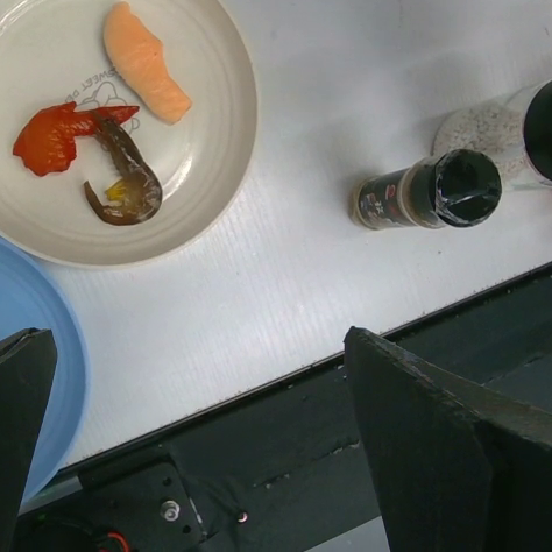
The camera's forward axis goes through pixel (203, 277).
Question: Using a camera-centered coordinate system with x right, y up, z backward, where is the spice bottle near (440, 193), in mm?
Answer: (122, 43, -258)

